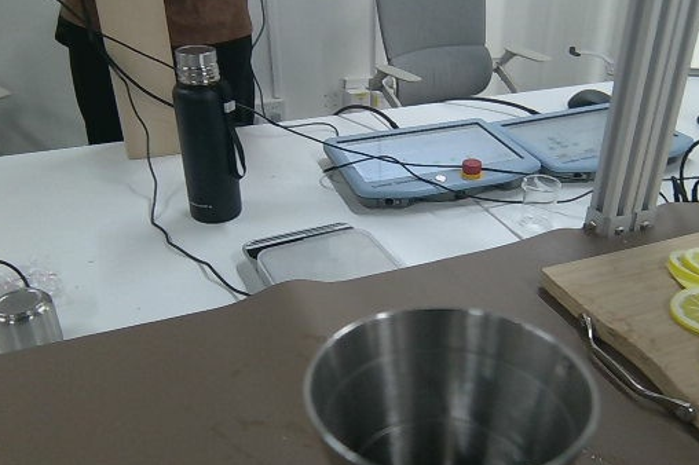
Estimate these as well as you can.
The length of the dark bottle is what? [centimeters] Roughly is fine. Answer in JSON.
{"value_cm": 23}
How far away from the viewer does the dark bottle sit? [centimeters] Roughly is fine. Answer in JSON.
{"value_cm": 81}
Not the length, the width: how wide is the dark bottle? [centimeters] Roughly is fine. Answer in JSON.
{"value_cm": 7}
